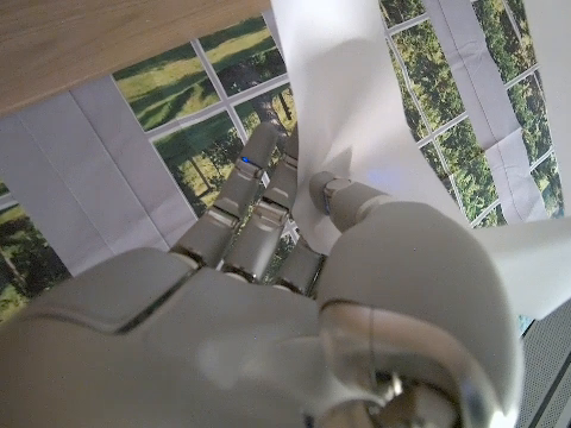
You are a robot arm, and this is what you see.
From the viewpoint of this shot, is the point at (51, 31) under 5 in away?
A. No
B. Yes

A.

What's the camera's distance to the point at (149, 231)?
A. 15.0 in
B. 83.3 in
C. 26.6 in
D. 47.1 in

A.

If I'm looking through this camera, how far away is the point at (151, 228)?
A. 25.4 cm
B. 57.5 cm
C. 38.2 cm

C.

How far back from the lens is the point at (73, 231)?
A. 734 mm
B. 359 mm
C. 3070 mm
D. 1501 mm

B.

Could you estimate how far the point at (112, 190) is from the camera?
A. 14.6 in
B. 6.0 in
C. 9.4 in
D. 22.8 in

A.

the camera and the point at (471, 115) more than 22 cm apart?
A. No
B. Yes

B.

